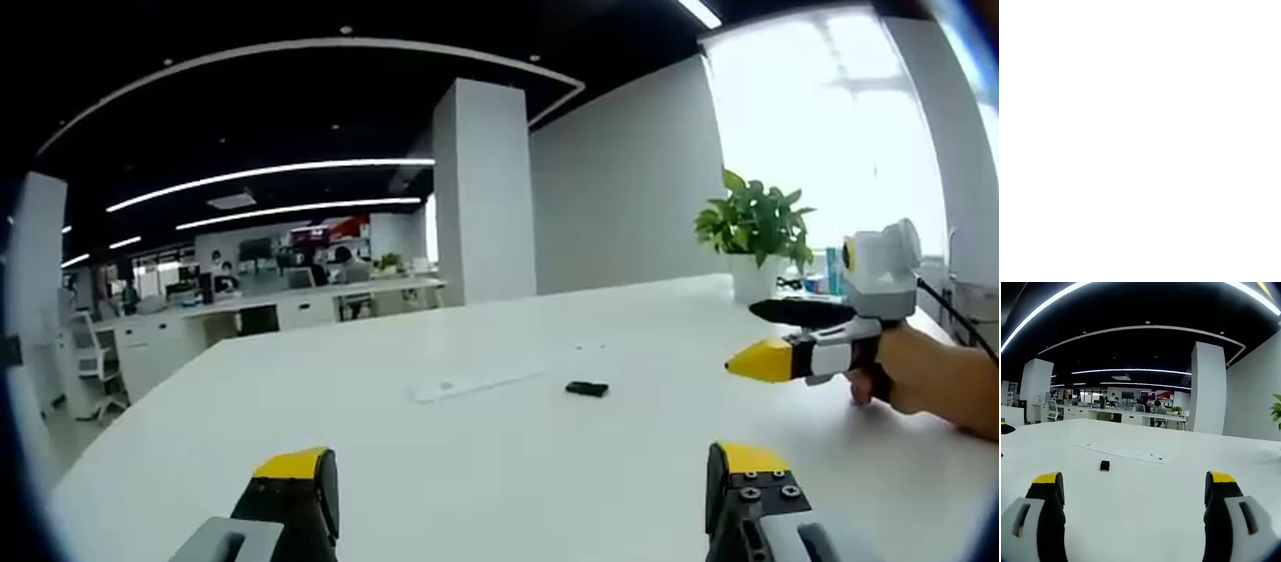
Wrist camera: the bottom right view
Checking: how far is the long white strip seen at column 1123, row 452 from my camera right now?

about 36.0 cm

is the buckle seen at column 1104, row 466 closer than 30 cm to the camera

yes

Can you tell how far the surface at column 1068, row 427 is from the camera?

about 58.2 cm

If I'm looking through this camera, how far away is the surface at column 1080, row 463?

about 25.1 cm

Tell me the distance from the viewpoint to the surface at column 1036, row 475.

about 15.4 cm

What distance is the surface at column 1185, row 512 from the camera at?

about 13.7 cm

